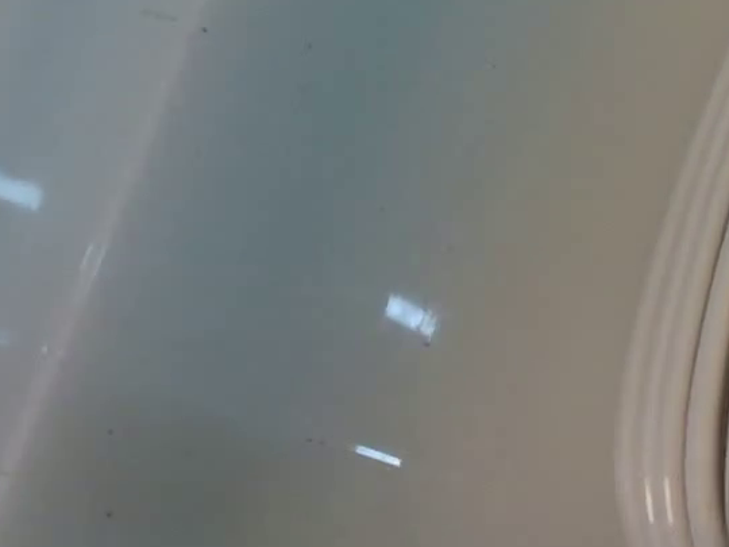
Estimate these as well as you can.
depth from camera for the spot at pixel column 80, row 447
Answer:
7.5in.
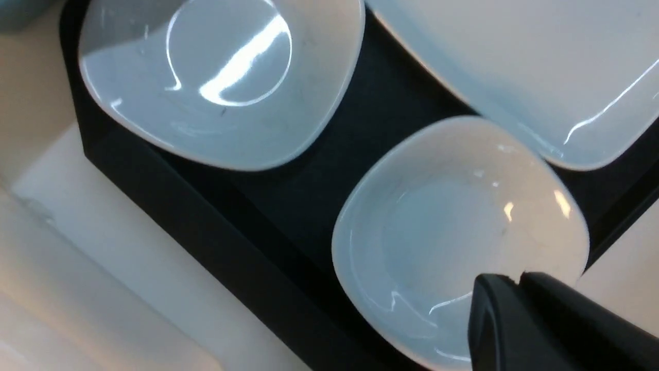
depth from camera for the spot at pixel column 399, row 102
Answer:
10.3in.
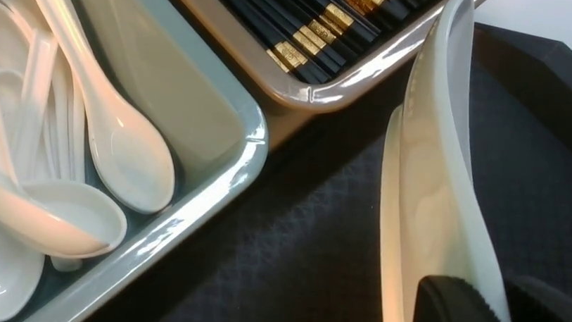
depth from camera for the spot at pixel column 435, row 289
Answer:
4.4in.
